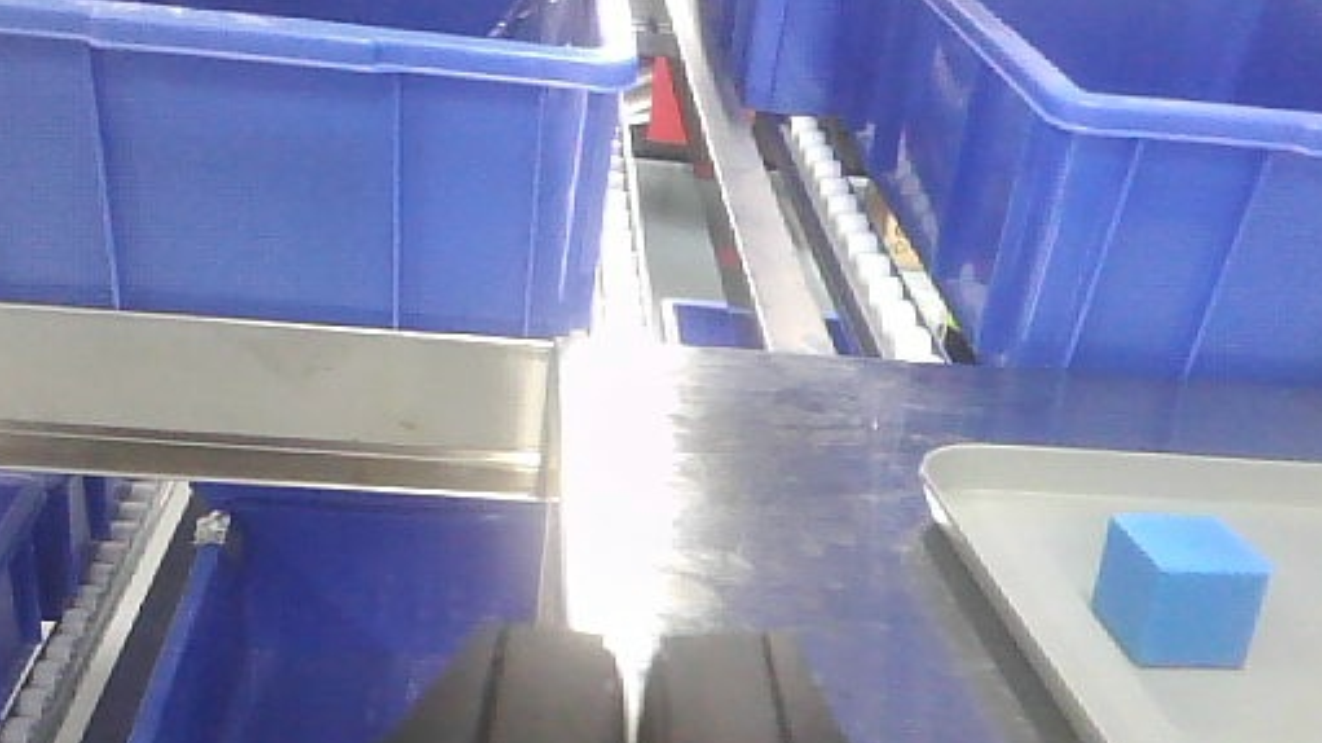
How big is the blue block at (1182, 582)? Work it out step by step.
Real span ≈ 4.9 cm
Endpoints: (1164, 664), (1197, 515)
Apparent span = √((1197 - 1164)² + (664 - 515)²) = 153 px
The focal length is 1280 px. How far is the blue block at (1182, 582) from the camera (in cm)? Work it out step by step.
Distance = focal length × real span / apparent span = 1280 × 4.9 / 153 = 41.0 cm
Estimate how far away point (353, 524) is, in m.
1.163
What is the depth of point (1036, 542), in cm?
46.5
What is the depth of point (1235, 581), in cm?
38.2
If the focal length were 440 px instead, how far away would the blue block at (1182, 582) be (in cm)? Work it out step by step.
Distance = focal length × real span / apparent span = 440 × 4.9 / 153 = 14.1 cm
